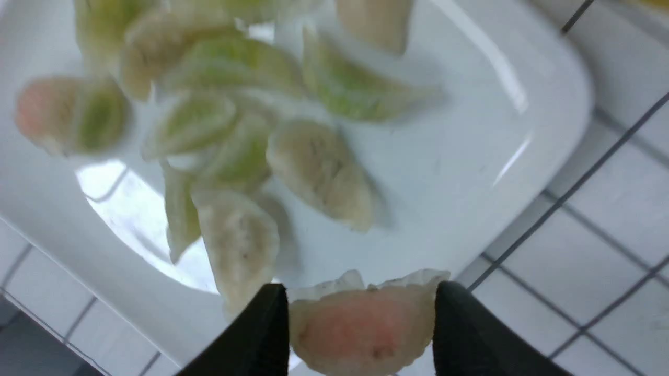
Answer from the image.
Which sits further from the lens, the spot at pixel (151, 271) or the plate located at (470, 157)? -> the spot at pixel (151, 271)
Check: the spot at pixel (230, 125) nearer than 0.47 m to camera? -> yes
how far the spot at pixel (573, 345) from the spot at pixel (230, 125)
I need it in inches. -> about 7.7 in
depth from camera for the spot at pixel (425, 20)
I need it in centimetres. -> about 20.0 cm
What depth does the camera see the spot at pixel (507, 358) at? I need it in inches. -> about 3.2 in
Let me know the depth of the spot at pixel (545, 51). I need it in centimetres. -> about 19.1 cm
